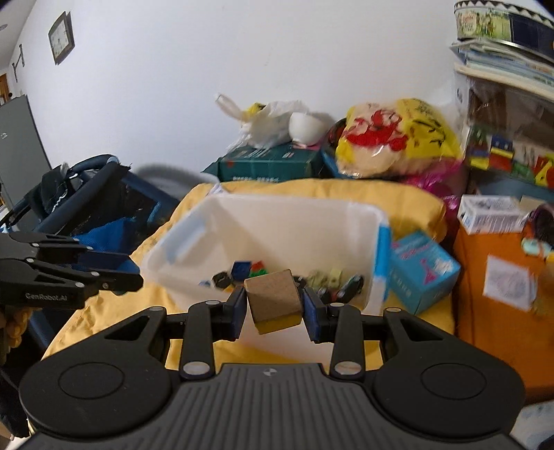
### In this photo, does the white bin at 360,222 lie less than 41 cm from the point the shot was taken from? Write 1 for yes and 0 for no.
1

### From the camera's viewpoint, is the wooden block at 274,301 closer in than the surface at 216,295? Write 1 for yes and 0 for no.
1

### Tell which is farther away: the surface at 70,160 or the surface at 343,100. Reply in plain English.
The more distant is the surface at 70,160.

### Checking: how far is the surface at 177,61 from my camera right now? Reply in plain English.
It's about 70.1 cm away.

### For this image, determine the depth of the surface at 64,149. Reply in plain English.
Its depth is about 127.4 cm.

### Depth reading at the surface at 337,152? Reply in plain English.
47.1 cm from the camera.

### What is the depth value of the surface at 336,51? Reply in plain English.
I'd estimate 53.4 cm.

